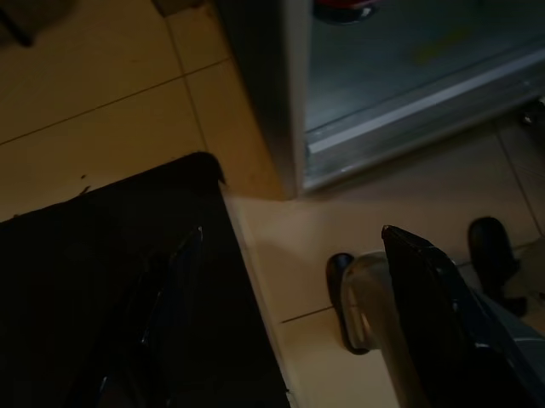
The estimated depth of the spot at pixel (289,97) from the camera is 6.5 inches.
The estimated depth of the spot at pixel (445,282) from the camera is 2.9 inches.
The estimated depth of the spot at pixel (185,158) from the camera is 26.3 inches.
The estimated depth of the spot at pixel (284,122) from the camera is 8.1 inches.
The estimated depth of the spot at pixel (196,73) from the camera is 27.2 inches.
